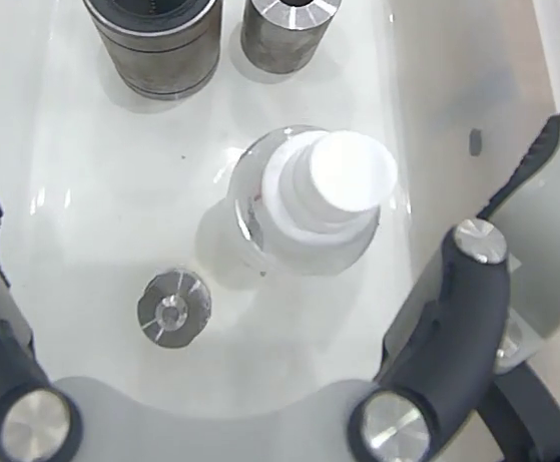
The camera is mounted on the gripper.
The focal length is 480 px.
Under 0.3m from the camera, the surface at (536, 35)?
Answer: Yes.
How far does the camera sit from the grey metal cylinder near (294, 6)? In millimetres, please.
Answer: That's 186mm.
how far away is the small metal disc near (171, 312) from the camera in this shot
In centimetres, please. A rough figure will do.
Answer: I'd say 17cm.
